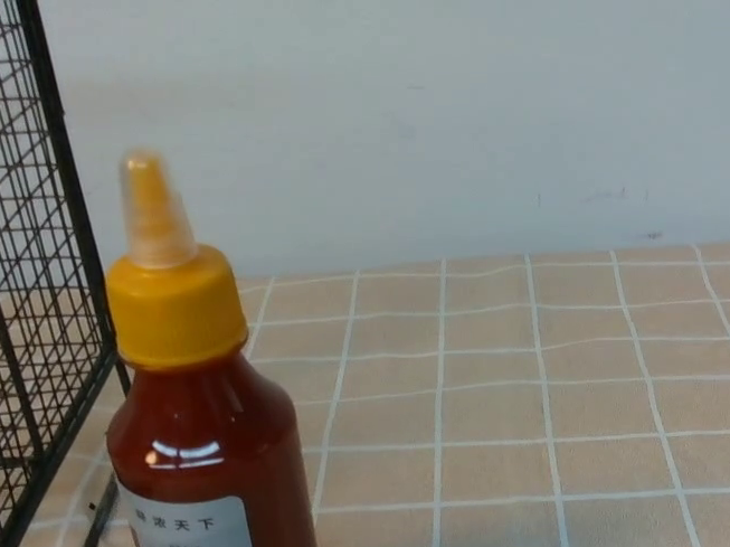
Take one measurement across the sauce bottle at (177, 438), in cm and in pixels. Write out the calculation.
Actual size ≈ 5.0 cm
Edges: (109, 458), (293, 406)
Apparent size = √((293 - 109)² + (458 - 406)²) = 191 px
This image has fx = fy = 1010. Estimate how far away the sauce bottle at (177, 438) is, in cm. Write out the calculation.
Depth = focal length · actual size / apparent size = 1010 · 5.0 / 191 = 26.4 cm
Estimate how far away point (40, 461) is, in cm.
34.7
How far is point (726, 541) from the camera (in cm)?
36.8
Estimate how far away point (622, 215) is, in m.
0.587
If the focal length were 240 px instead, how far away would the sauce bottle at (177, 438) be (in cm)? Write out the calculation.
Depth = focal length · actual size / apparent size = 240 · 5.0 / 191 = 6.3 cm
